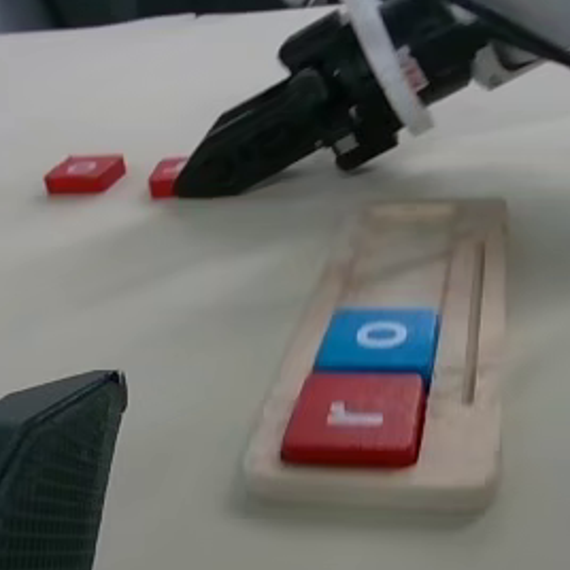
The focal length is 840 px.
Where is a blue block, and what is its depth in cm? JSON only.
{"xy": [364, 339], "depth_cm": 23.7}
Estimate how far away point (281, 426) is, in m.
0.222
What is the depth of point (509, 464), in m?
0.212
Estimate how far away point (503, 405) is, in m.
0.233
